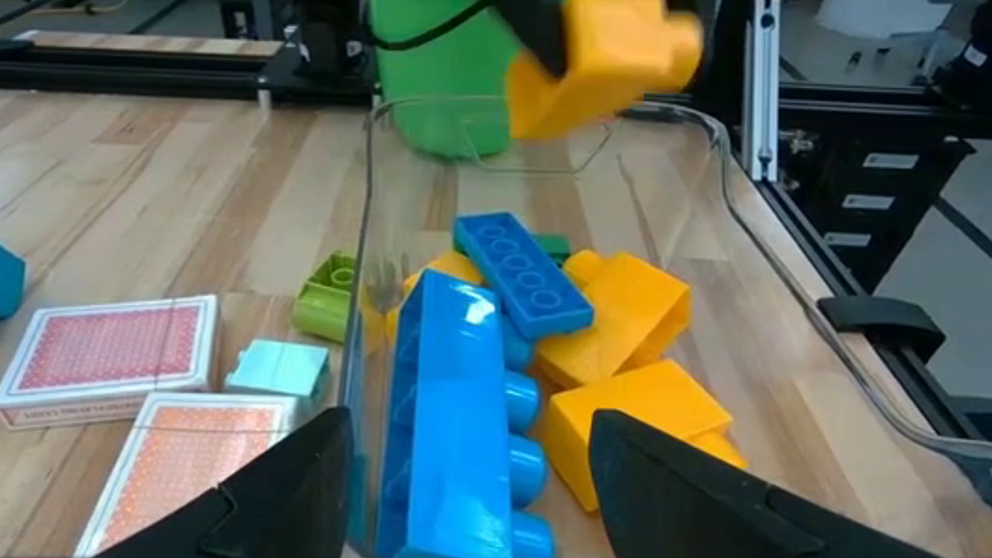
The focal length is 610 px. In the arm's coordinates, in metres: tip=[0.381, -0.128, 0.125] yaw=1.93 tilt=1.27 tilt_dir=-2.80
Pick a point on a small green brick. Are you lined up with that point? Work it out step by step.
Small green brick: at (326, 298)
Spot straight below the gripper: below the image
Error right in the image ≈ -0.057 m
Error up in the image ≈ 0.189 m
Image right, in the arm's axes = (cos(yaw), sin(yaw)) = (cos(1.93), sin(1.93)) = (-0.352, 0.936)
Image up, in the arm's axes = (-sin(yaw), cos(yaw)) = (-0.936, -0.352)
Move = error right × image right + error up × image up = -0.057 × (-0.352, 0.936) + 0.189 × (-0.936, -0.352) = (-0.157, -0.120) m
Target = tip + move = (0.381, -0.128) + (-0.157, -0.120) = (0.224, -0.248) m
Distance to move = √((-0.157)² + (-0.120)²) = 0.198 m
Lined up (within 0.02 m)? 0.198 ≥ 0.02, so no
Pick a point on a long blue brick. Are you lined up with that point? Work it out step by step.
Long blue brick: at (466, 420)
Spot straight below the gripper: below the image
Error right in the image ≈ 0.008 m
Error up in the image ≈ 0.082 m
Image right, in the arm's axes = (cos(yaw), sin(yaw)) = (cos(1.93), sin(1.93)) = (-0.352, 0.936)
Image up, in the arm's axes = (-sin(yaw), cos(yaw)) = (-0.936, -0.352)
Move = error right × image right + error up × image up = 0.008 × (-0.352, 0.936) + 0.082 × (-0.936, -0.352) = (-0.080, -0.021) m
Target = tip + move = (0.381, -0.128) + (-0.080, -0.021) = (0.301, -0.149) m
Distance to move = √((-0.080)² + (-0.021)²) = 0.083 m
Lined up (within 0.02 m)? 0.083 ≥ 0.02, so no
